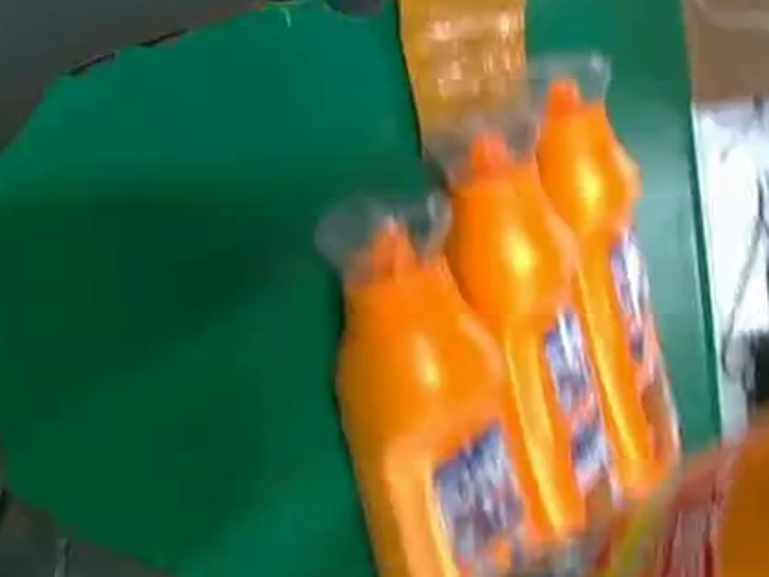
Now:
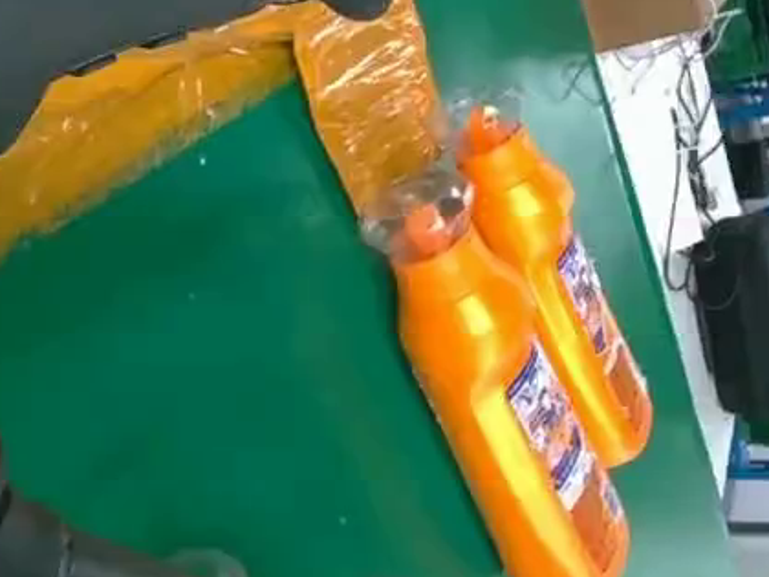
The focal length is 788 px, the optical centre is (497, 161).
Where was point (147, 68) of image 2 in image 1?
out of view
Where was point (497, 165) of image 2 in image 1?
[568, 133]
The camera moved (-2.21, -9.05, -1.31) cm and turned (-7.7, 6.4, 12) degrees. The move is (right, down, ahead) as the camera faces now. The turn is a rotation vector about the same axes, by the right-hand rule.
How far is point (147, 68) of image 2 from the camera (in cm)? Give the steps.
Same point in image 1: out of view, so can't triangulate
Depth ≈ 34.6 cm
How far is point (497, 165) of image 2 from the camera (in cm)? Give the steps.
Same point in image 1: (568, 133)
Lens distortion: small
Corrected for the turn = (568, 133) rotated by (7.7, -6.4, -12) degrees = (462, 22)
Parallax in y = 22 - 165 = -143 px
Pixels from centre = 22 - 161 = -139 px
Depth = (focal length · move down - pixels from centre · move ahead) / parallax = (788 · (-9.05) - (-139) · (-1.31)) / (-143) = (-7131.4 - 182.09) / (-143) = -7313.49 / (-143) = 51.1 cm
